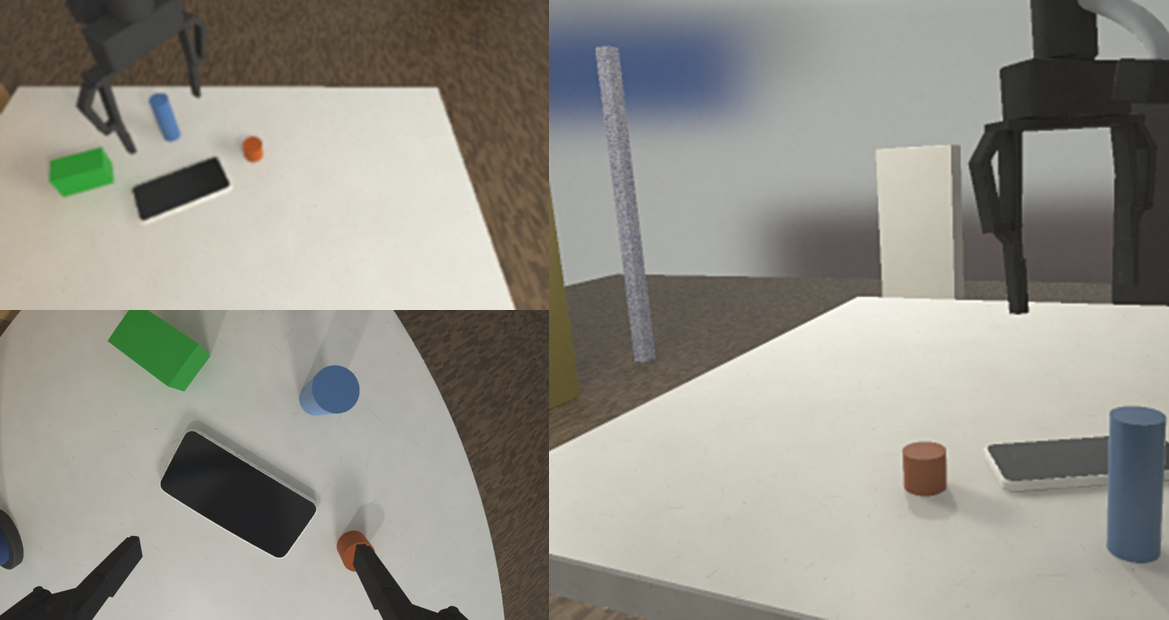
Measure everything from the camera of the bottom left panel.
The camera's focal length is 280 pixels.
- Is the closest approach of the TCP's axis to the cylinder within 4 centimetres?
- Nope.
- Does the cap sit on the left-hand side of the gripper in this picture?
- Nope.
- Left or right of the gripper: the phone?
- Left.
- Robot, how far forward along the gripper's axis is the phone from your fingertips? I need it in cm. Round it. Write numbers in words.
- Twelve centimetres.
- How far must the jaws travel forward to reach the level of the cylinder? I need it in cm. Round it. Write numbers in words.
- Five centimetres.
